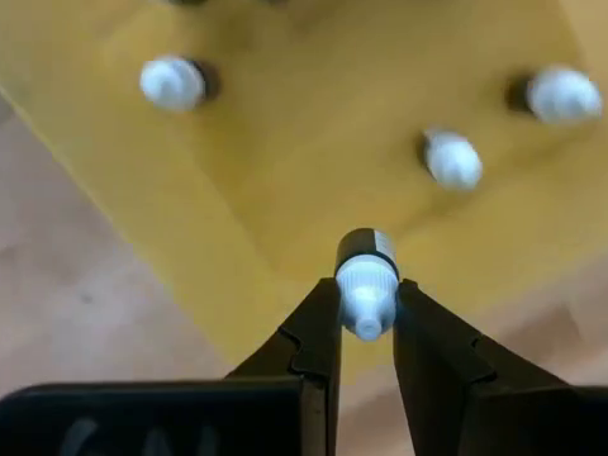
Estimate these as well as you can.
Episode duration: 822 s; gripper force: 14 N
Operator: At what distance from the camera does point (63, 404) appear in mm? Number only.
Robot: 37
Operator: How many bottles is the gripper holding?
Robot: One
Operator: Which has more distance from the camera: the small bottle at (366, 279) or point (215, 221)?
Robot: point (215, 221)
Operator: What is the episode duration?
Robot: 822 s
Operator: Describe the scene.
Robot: A black gripper holds a small dark bottle with a white ribbed cap. Below it, more white-capped bottles stand on a yellowish-brown surface, blurred in the background. A paler, pinkish-brown surface shows at the lower left and right.
